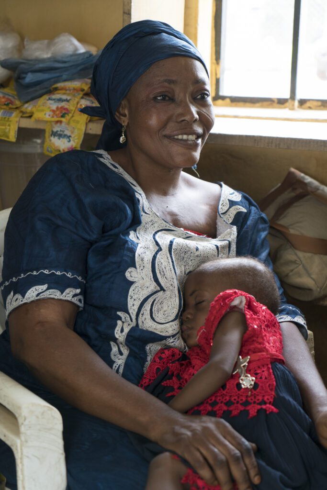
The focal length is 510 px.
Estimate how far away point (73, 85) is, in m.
2.301
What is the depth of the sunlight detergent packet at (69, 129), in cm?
230.1
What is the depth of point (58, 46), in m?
2.375
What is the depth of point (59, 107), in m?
2.268
